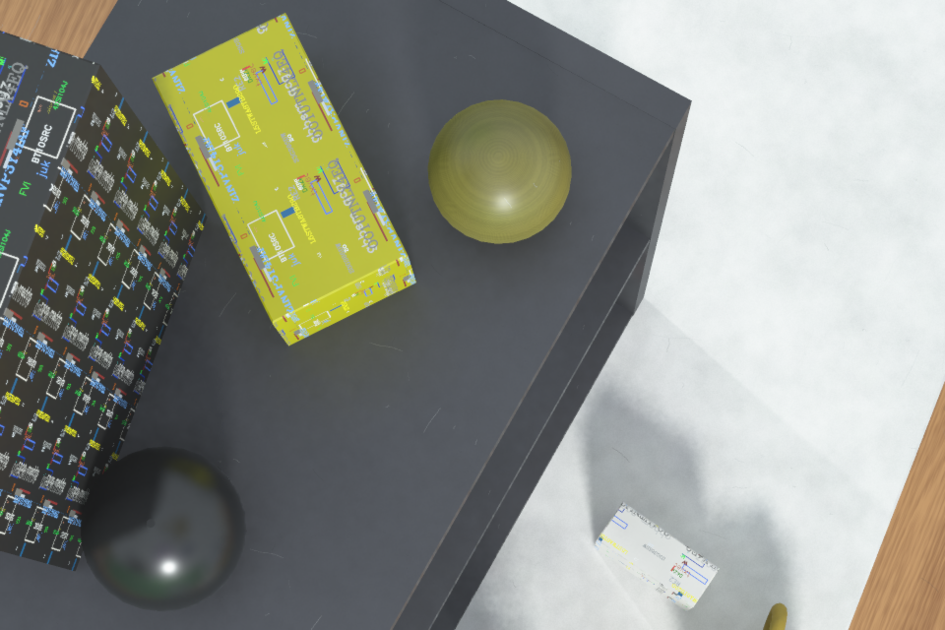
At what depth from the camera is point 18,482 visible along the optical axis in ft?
3.25

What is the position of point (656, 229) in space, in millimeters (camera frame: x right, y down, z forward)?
(108, -50, 1471)

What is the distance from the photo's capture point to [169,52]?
1.20m

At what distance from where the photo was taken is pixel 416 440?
1167mm

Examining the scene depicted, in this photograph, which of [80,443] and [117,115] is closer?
[117,115]

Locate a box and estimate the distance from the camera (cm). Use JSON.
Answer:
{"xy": [285, 179], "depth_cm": 111.3}

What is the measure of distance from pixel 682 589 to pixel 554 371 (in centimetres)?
26.0

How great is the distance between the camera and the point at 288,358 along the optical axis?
1.17 m

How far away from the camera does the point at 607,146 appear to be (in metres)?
1.19

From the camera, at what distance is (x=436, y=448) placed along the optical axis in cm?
116.6

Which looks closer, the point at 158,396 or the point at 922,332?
the point at 158,396

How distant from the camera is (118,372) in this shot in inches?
43.59

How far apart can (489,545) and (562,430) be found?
0.09 meters

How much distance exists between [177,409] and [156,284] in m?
0.08

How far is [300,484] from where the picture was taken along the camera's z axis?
1165 mm

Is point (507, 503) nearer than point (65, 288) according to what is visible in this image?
No

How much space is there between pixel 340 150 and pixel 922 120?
2.525ft

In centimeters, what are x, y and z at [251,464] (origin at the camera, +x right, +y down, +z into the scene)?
(-10.3, 7.0, 116.7)
